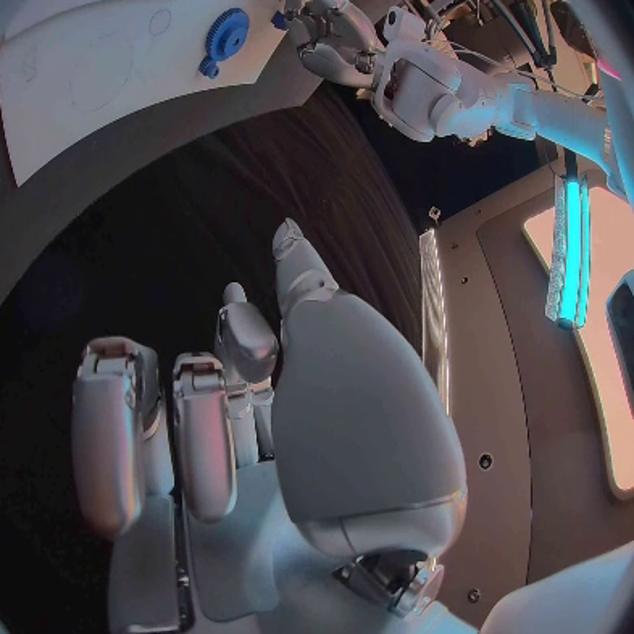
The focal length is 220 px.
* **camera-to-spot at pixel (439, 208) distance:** 2.68 m
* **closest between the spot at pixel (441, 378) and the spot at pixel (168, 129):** the spot at pixel (168, 129)
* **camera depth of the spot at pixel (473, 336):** 1.61 m
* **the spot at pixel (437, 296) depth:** 2.12 m
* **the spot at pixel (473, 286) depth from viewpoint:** 1.87 m
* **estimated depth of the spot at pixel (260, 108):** 0.44 m
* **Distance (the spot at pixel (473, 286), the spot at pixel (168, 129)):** 2.41 m
